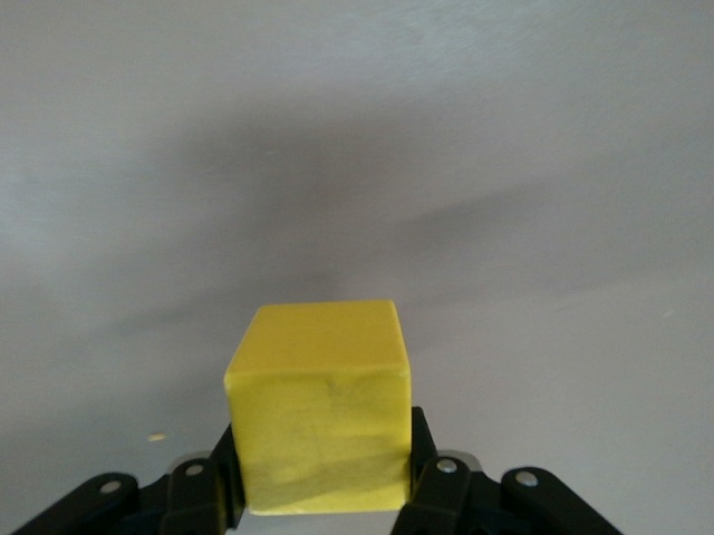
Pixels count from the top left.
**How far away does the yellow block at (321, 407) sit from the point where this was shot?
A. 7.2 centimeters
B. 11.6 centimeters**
B.

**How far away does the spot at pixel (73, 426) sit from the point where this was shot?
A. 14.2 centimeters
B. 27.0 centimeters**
B.

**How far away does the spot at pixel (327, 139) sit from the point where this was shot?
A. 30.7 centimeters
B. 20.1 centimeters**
B.

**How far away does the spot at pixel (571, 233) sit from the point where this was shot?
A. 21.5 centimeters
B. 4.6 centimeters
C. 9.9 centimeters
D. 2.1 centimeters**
A.

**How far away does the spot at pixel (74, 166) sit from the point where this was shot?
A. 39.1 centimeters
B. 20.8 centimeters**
B.

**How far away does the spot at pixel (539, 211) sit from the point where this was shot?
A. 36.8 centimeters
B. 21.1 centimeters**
B.

